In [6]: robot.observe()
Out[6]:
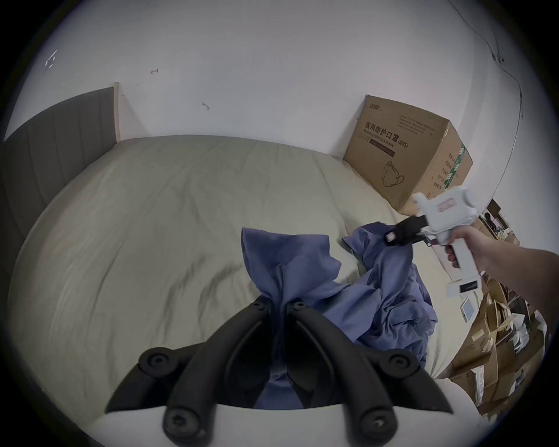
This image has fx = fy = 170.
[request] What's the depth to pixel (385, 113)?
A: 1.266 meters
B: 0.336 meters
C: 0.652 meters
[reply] C
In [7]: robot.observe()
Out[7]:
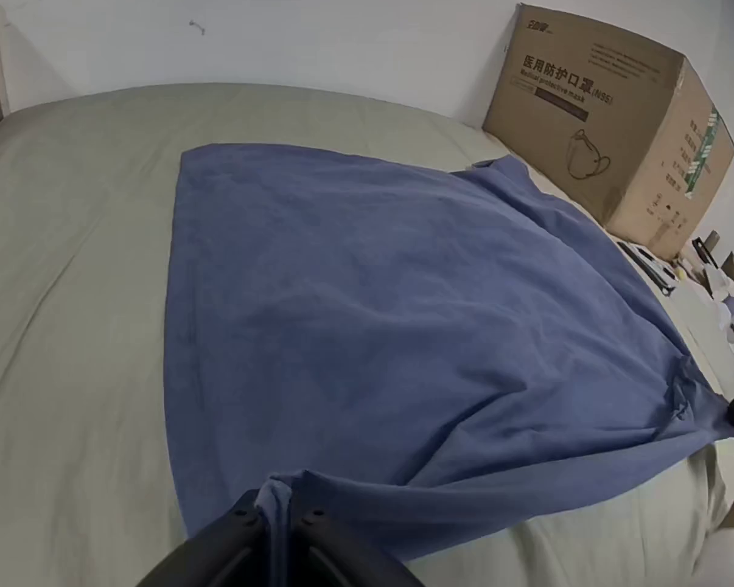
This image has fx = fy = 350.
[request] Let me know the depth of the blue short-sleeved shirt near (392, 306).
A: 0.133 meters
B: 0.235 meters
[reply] B
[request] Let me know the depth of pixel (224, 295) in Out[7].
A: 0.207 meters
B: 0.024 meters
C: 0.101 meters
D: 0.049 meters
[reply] A
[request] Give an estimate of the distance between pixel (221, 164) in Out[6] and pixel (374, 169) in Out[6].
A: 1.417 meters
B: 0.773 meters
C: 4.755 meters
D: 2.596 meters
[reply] B
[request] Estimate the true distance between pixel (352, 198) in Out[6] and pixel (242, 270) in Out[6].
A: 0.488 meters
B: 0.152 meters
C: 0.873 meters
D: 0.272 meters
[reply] A
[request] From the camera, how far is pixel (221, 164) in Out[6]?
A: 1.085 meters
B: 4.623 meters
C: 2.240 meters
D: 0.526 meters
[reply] D
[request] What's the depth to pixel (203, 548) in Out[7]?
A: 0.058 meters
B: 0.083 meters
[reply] A
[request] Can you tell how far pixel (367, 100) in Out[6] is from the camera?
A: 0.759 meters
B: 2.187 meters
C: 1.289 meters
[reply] A
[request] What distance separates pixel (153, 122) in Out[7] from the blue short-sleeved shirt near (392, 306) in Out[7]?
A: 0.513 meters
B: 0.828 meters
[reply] A
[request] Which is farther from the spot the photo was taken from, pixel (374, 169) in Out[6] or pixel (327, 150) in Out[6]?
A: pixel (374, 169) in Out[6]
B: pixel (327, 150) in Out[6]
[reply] B
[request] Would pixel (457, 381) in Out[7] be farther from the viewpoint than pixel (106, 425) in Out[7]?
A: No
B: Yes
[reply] B
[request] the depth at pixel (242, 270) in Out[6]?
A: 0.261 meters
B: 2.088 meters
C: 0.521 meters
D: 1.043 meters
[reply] A
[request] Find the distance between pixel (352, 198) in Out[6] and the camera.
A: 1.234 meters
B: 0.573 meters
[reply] B
